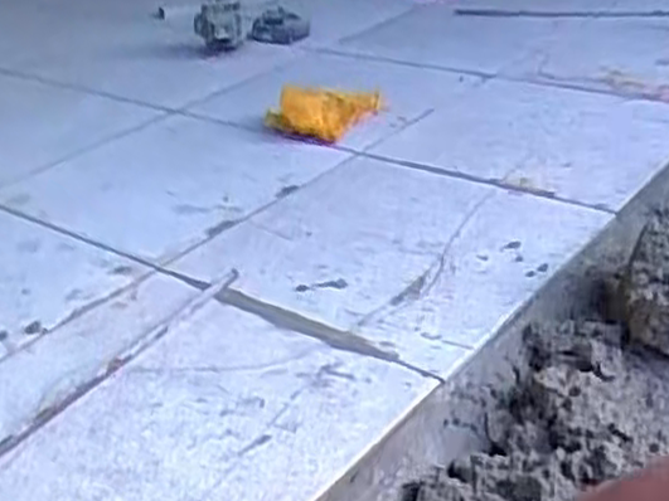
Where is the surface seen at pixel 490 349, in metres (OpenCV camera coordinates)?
(0.157, 0.099, 0.893)

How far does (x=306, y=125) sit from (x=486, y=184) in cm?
33.0

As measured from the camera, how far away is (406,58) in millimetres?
1717

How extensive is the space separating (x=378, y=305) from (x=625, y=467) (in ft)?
1.09

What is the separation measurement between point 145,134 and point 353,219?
0.47 metres

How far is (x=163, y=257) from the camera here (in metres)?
1.10

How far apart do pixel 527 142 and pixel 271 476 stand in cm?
74.0

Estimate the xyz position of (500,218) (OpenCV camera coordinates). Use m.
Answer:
(0.207, -0.040, 1.110)

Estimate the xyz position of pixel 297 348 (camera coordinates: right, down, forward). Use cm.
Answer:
(-3.7, 9.9, 90.0)

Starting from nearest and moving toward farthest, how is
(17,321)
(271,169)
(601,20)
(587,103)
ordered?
(17,321) < (271,169) < (587,103) < (601,20)

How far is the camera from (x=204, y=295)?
0.98m

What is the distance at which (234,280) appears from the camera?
40.18 inches

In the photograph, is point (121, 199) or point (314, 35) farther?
point (314, 35)

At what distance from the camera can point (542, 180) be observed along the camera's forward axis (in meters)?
1.21

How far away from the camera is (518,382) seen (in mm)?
881

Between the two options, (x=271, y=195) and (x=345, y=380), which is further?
(x=271, y=195)

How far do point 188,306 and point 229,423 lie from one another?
19.4 cm

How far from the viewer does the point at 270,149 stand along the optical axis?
134.9 cm

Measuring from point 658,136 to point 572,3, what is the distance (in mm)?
829

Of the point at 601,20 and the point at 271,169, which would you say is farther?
the point at 601,20

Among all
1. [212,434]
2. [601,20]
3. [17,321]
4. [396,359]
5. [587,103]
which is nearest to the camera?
[212,434]

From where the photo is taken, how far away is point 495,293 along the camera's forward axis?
980mm

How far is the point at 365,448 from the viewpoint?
753mm
